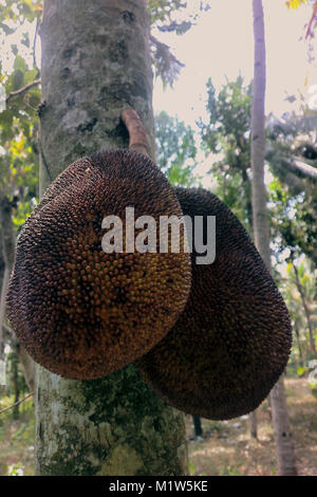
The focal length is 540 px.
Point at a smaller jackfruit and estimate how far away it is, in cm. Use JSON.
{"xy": [223, 328], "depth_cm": 80.2}
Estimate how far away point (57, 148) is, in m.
0.879
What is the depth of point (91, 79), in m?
0.894
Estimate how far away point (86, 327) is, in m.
0.635
